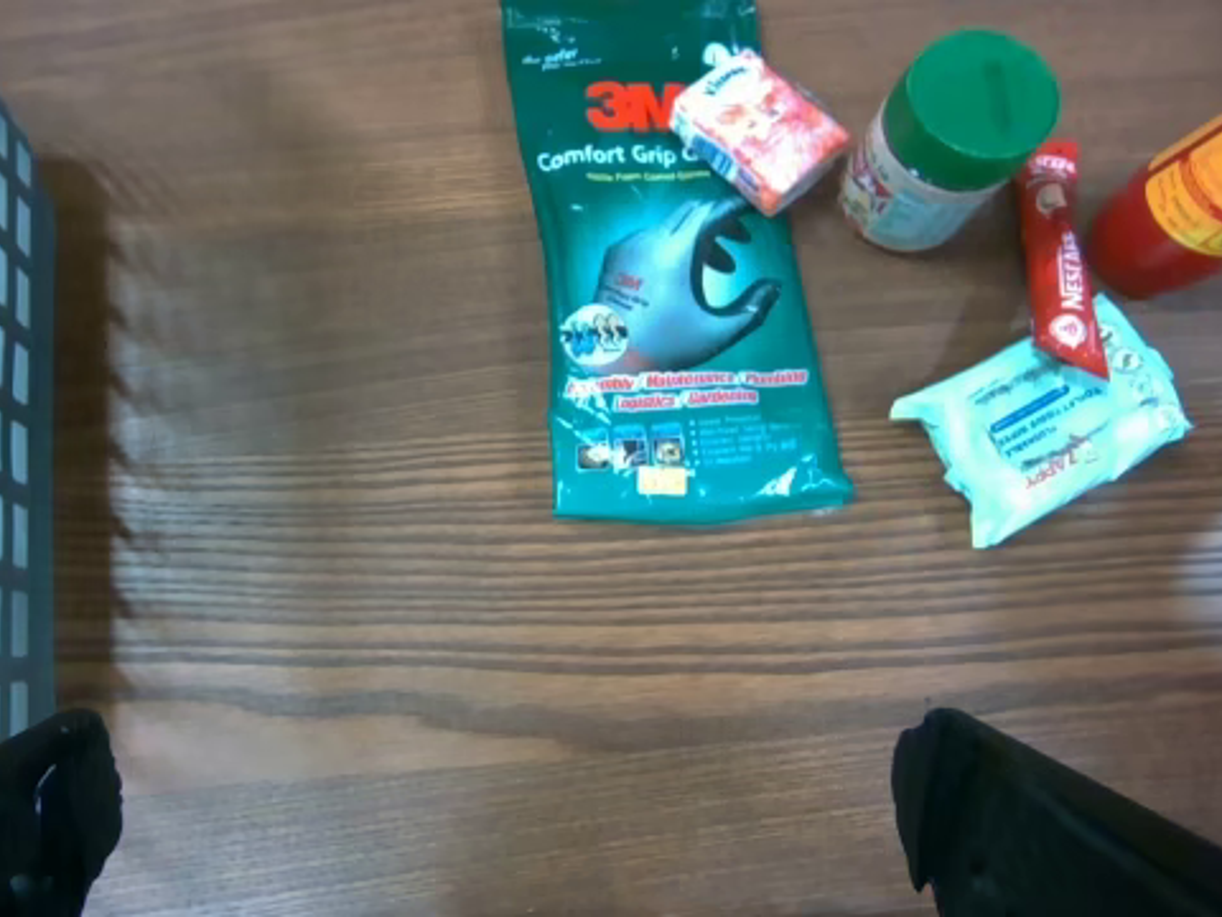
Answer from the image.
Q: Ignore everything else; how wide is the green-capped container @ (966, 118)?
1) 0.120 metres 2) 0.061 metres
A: 2
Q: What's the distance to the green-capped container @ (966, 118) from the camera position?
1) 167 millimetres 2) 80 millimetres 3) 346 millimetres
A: 3
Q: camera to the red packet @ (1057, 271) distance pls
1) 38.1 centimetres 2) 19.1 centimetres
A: 1
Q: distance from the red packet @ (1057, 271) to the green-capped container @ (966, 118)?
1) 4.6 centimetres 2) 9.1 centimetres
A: 2
